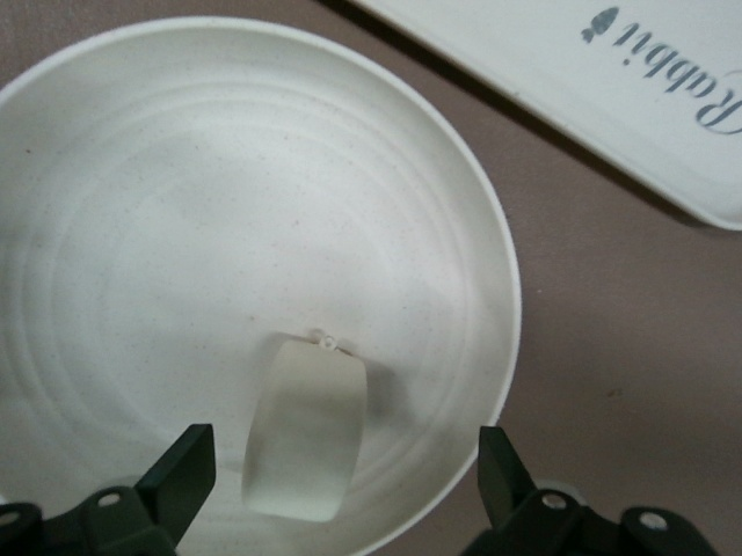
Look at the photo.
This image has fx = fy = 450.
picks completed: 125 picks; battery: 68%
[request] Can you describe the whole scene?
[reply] A pale round dish sits on a brown surface with a smooth, off-white, block-like object inside it. Part of a pale tray with dark lettering shows at the top right. Two black gripper fingers reach in from the bottom edge.
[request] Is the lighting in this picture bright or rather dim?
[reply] Rather dim
[request] The plate at (139, 174) closer than 20 cm to the fingertips? Yes or no?
[reply] Yes
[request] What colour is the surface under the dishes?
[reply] Brown
[request] As the gripper's camera sees it, which way, up or down, to aim at the spot at (304, 434)?
[reply] Up
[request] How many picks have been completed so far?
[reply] 125 picks
